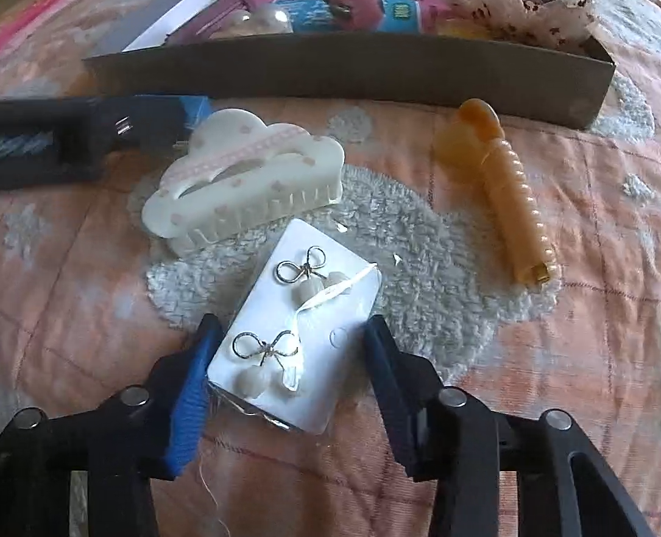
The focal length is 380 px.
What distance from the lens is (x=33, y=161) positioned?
0.209 ft

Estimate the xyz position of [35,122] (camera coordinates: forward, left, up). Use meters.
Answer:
(0.060, 0.066, 0.032)

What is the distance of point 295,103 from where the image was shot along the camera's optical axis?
0.173 metres

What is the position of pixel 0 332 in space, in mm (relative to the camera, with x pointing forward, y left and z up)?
(126, 157, -36)

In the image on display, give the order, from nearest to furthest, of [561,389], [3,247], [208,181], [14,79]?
[561,389], [208,181], [3,247], [14,79]

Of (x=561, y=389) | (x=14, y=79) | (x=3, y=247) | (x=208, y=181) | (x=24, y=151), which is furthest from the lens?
(x=14, y=79)

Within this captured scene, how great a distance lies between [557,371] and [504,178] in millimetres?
74

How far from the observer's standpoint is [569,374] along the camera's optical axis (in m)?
0.104

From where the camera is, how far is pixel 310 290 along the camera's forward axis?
11.5 centimetres

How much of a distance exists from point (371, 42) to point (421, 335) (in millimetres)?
123

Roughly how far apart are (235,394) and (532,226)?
112mm

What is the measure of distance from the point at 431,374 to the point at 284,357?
0.136 feet

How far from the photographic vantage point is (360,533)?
90 millimetres

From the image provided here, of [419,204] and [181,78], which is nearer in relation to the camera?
[419,204]

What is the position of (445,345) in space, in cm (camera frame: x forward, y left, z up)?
(11.5, -3.7, -2.5)

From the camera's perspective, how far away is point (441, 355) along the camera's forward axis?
0.113 metres

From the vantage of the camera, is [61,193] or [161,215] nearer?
[161,215]

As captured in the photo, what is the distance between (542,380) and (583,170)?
9.9 cm

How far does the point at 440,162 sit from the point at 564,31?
10.1 cm

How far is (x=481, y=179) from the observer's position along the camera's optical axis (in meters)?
0.142

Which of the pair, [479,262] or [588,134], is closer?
[479,262]

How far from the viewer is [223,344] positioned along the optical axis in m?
0.106

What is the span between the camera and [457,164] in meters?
0.149
